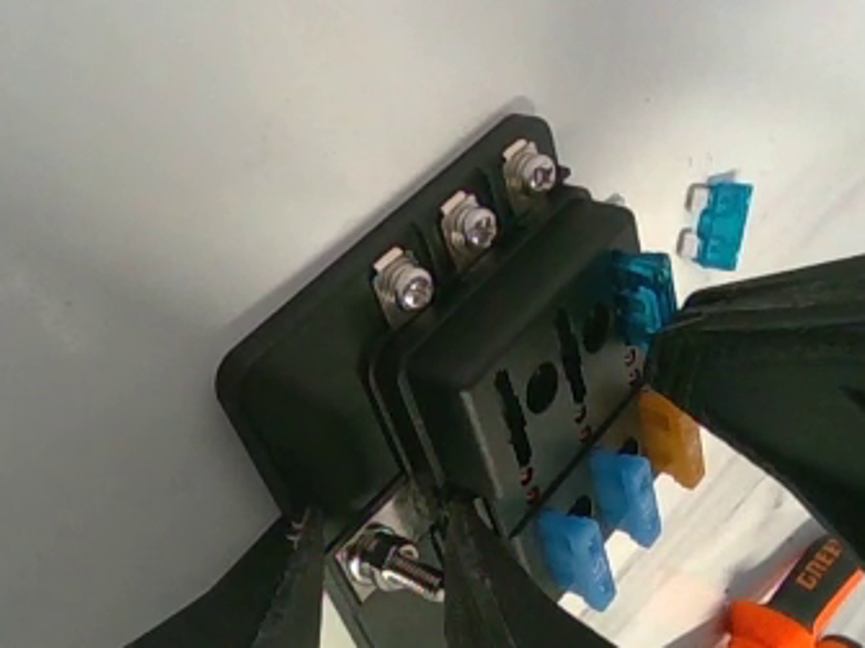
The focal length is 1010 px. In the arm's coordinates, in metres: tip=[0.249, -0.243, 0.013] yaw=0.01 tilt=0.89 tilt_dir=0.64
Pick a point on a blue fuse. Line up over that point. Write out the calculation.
Blue fuse: pixel (574, 548)
Going straight down, the gripper lands at: (332, 518)
Gap right in the picture ≈ 0.032 m
Gap up in the picture ≈ -0.009 m
Picture right, in the arm's axes = (cos(yaw), sin(yaw)) = (cos(0.01), sin(0.01)) = (1.000, 0.010)
Picture up, in the arm's axes = (-sin(yaw), cos(yaw)) = (-0.010, 1.000)
Move = gap right × picture right + gap up × picture up = 0.032 × (1.000, 0.010) + (-0.009) × (-0.010, 1.000) = (0.032, -0.009) m
New position = tip + move = (0.249, -0.243) + (0.032, -0.009) = (0.281, -0.252) m
Distance to move = √(0.032² + (-0.009)²) = 0.033 m
Lined up to begin with (within 0.02 m)? 0.033 ≥ 0.02, so no
